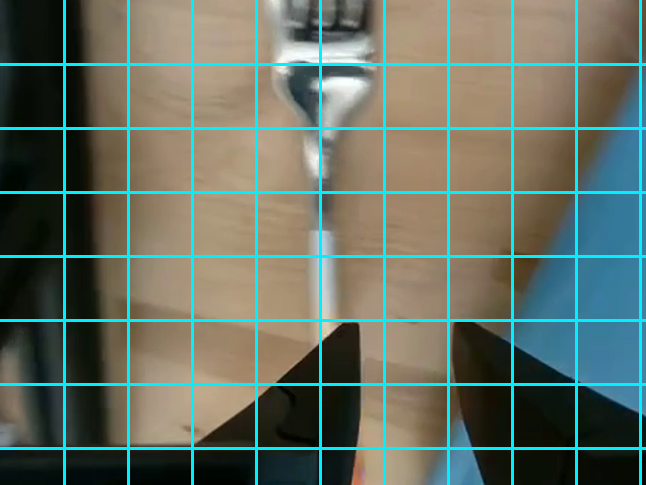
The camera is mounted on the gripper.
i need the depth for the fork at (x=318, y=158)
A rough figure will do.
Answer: That's 14 centimetres.
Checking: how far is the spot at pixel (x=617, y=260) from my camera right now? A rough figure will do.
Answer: 13 centimetres.
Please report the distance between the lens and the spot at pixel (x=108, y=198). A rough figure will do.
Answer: About 17 centimetres from the camera.
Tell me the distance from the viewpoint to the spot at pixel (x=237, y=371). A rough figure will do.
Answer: 18 centimetres from the camera.
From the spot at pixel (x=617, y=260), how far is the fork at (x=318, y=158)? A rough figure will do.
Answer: My estimate is 9 centimetres.
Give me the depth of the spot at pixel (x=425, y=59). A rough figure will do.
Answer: About 13 centimetres from the camera.
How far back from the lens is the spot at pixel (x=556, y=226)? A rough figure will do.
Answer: I'd estimate 13 centimetres.
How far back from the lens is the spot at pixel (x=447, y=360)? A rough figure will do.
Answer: The spot at pixel (x=447, y=360) sits about 15 centimetres away.
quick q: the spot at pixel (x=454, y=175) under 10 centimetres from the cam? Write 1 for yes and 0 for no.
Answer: 0
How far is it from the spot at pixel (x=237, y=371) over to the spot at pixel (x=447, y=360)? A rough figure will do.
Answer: The distance is about 8 centimetres.
